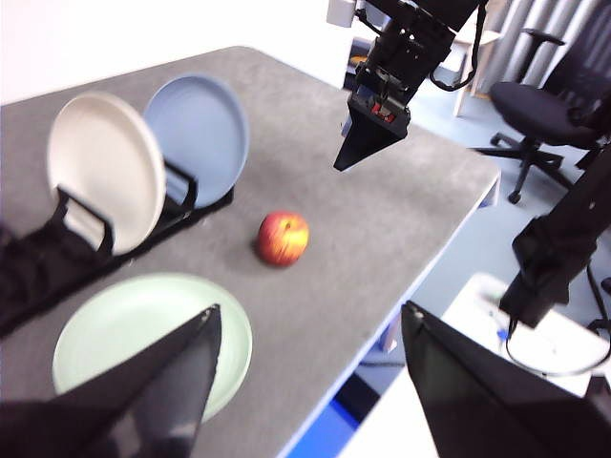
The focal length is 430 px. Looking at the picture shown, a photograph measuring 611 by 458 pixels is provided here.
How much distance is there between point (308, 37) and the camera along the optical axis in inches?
57.02

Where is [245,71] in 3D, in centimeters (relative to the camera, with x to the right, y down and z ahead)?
(-16.5, -39.3, 107.7)

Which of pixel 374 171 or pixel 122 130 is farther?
pixel 374 171

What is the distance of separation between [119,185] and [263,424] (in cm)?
34.1

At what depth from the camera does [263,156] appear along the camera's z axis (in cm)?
81.6

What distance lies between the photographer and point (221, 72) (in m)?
1.045

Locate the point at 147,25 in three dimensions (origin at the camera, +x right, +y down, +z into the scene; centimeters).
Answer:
(-36.3, -45.0, 96.0)

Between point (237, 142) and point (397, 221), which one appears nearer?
point (237, 142)

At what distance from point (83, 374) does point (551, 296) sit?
568 millimetres

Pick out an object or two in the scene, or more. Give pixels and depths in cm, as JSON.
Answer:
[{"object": "office chair", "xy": [539, 95], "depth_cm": 218.1}]

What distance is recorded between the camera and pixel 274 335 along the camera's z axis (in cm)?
53.5

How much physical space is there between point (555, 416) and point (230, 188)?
0.603m

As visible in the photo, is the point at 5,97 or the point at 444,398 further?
the point at 5,97

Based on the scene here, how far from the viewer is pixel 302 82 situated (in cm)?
108.3

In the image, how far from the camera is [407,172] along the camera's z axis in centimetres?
86.2

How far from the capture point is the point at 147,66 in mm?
1012

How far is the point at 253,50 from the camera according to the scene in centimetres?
118.5

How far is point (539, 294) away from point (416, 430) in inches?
9.84
